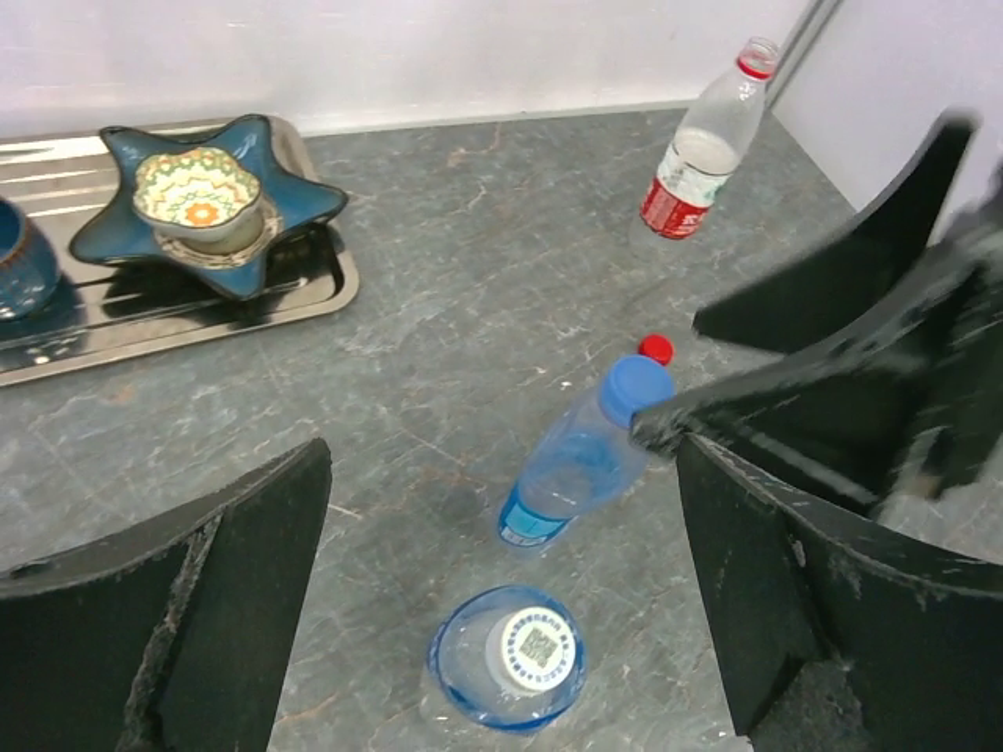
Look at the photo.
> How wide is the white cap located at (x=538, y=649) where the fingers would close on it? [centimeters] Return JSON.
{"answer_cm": 3.3}
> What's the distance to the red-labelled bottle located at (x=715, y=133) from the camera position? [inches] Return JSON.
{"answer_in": 20.7}
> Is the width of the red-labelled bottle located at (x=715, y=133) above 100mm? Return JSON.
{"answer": false}
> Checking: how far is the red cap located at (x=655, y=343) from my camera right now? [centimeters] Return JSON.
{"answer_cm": 58.2}
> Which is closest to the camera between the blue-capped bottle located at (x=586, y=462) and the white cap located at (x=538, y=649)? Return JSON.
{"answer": "white cap"}
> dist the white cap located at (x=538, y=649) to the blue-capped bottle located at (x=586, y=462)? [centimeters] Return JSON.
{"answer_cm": 11.3}
